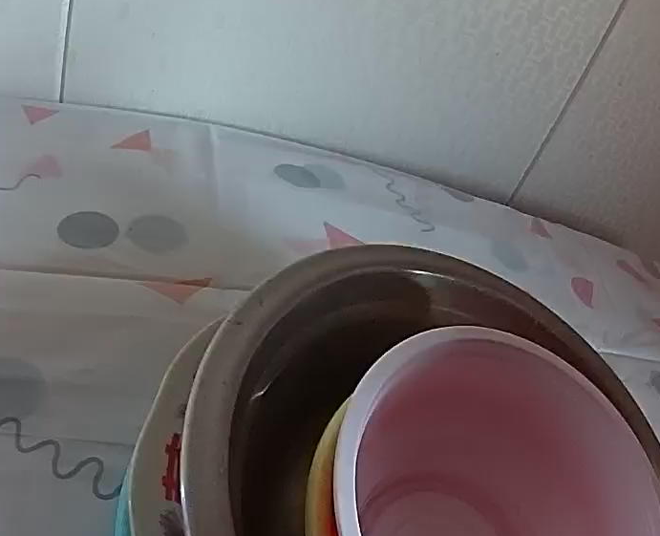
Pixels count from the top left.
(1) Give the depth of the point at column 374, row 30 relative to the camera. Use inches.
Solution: 15.8 in.
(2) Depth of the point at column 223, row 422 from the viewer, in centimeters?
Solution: 12.4 cm.
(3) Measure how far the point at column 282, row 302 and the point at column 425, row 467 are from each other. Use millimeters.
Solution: 67 mm.
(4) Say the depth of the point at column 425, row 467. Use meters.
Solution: 0.169 m.
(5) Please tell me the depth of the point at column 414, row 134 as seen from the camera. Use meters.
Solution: 0.469 m.
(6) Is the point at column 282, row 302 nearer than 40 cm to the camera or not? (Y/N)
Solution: Y.
